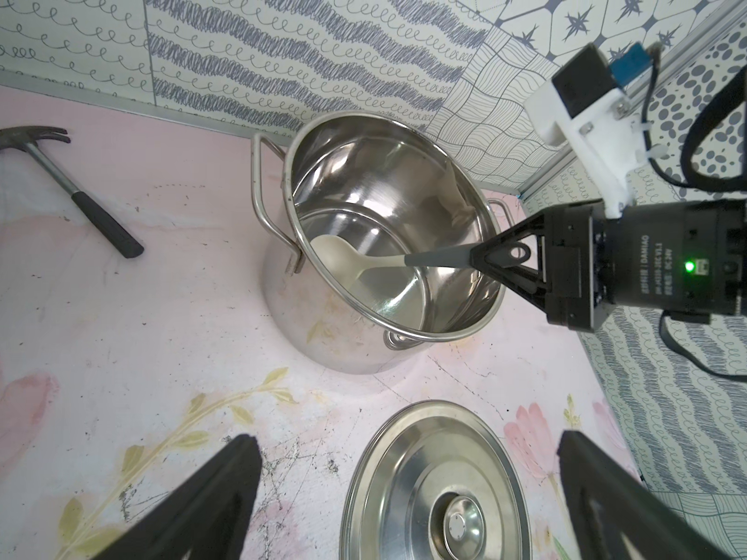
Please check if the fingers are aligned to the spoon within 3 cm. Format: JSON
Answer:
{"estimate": false}
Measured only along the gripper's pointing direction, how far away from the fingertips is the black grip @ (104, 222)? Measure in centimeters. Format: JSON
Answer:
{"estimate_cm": 24.7}
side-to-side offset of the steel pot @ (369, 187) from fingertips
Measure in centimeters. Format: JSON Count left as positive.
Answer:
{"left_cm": 5.8}
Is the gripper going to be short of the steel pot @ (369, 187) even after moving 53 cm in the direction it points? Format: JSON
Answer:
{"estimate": false}
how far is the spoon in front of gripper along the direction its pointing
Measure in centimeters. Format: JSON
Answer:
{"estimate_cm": 19.7}
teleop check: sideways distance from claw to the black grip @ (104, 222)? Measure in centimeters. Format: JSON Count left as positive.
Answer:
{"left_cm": 31.2}
